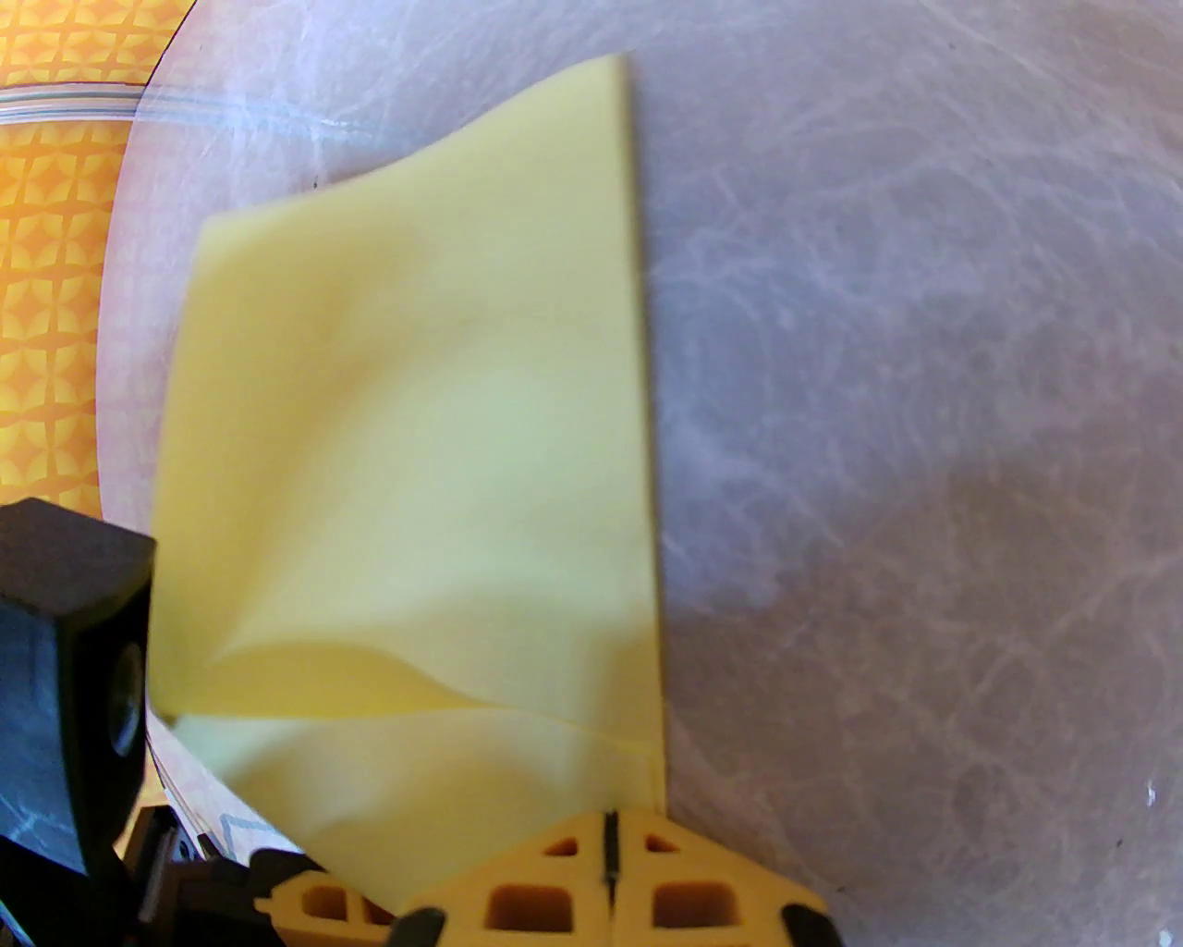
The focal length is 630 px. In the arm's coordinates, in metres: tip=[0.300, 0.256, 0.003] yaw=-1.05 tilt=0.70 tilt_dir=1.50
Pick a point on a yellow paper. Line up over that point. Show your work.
Yellow paper: at (404, 593)
Where the gripper would land: (621, 812)
Error right in the image ≈ -0.038 m
Error up in the image ≈ 0.034 m
Image right, in the arm's axes = (cos(yaw), sin(yaw)) = (cos(-1.05), sin(-1.05)) = (0.498, -0.867)
Image up, in the arm's axes = (-sin(yaw), cos(yaw)) = (0.867, 0.498)
Move = error right × image right + error up × image up = -0.038 × (0.498, -0.867) + 0.034 × (0.867, 0.498) = (0.011, 0.050) m
Goal = tip + move = (0.300, 0.256) + (0.011, 0.050) = (0.311, 0.306) m
Length of the move = √(0.011² + 0.050²) = 0.051 m
Lined up before moving (within 0.02 m)? 0.051 ≥ 0.02, so no
